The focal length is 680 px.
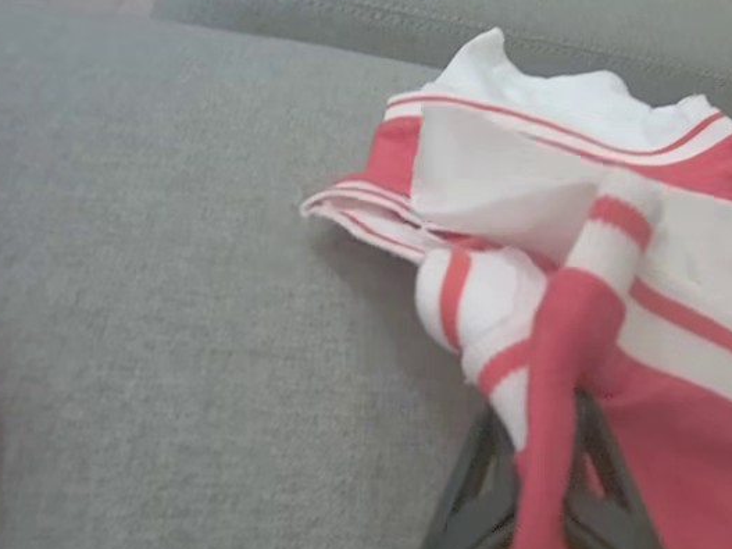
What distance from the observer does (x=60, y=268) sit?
0.202 meters

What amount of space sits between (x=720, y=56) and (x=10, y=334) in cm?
51.9

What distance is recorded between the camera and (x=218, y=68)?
30.6 centimetres

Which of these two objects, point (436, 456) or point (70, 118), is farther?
point (70, 118)

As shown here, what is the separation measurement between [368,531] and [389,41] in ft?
1.303

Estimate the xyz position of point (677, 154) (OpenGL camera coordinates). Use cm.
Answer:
(13.3, 5.3, -27.9)

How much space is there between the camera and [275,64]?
0.320m

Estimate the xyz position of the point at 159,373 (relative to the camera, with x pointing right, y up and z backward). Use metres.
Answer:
(-0.048, -0.024, -0.178)

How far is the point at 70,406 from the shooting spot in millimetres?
170

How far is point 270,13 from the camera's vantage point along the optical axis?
48.3cm

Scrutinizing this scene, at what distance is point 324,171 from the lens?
24.9cm

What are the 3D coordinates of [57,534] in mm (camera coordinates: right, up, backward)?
(-61, -52, -147)

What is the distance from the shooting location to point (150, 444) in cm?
16.3

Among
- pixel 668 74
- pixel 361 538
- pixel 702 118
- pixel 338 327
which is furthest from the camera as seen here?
pixel 668 74

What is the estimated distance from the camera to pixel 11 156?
239 mm

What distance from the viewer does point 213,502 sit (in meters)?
0.153

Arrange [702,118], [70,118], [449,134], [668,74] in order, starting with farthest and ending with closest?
[668,74] → [702,118] → [70,118] → [449,134]

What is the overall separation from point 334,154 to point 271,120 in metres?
0.032

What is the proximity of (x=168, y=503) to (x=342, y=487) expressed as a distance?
3.6 centimetres

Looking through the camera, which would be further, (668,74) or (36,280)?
(668,74)

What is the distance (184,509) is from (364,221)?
0.300ft

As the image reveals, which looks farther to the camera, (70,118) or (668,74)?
(668,74)

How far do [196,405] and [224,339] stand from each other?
2.1 centimetres
